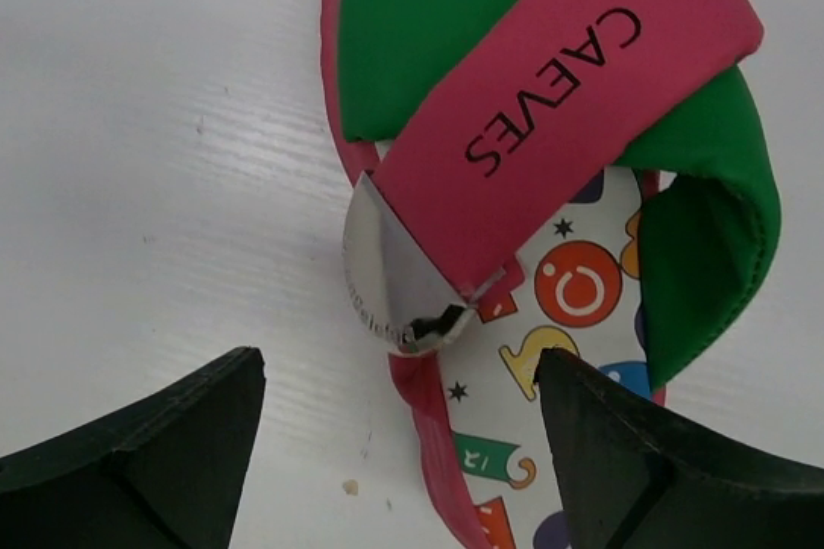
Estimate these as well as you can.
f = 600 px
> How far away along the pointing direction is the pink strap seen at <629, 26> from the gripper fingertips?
4.1 centimeters
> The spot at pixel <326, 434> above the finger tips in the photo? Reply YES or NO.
NO
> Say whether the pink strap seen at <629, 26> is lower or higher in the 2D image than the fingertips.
higher
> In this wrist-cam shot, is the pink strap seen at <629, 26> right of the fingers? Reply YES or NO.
YES
